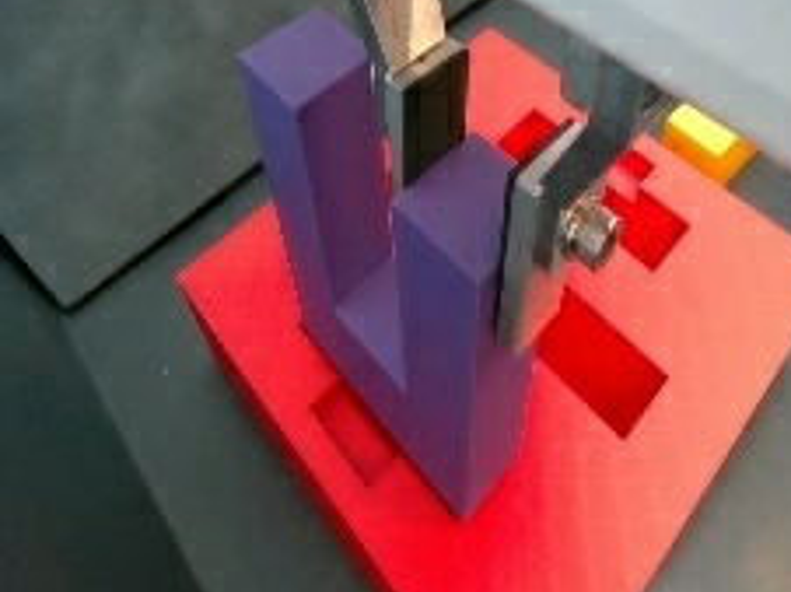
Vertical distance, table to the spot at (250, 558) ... 0.0 centimeters
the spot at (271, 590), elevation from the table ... 0.0 centimeters
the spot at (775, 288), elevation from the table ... 5.3 centimeters
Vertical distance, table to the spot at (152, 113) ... 4.4 centimeters
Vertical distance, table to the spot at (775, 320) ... 5.3 centimeters
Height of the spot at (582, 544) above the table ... 5.2 centimeters
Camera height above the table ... 25.0 centimeters
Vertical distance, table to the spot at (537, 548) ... 5.2 centimeters
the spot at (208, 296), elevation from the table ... 5.3 centimeters
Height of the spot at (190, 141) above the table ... 2.7 centimeters
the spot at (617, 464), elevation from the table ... 5.2 centimeters
